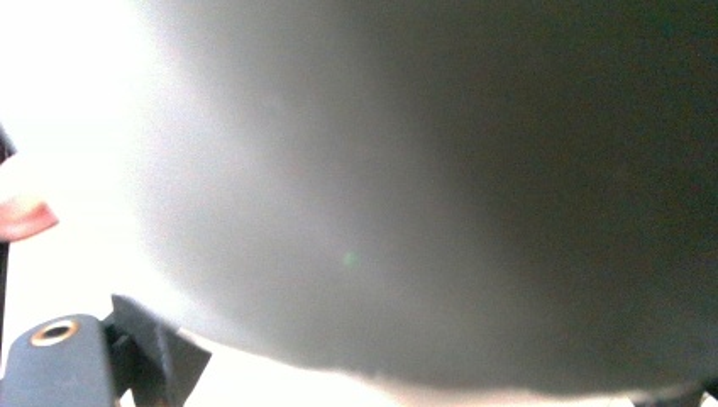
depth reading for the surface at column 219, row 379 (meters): 0.217
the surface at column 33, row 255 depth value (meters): 0.325
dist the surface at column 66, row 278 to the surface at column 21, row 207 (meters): 0.103
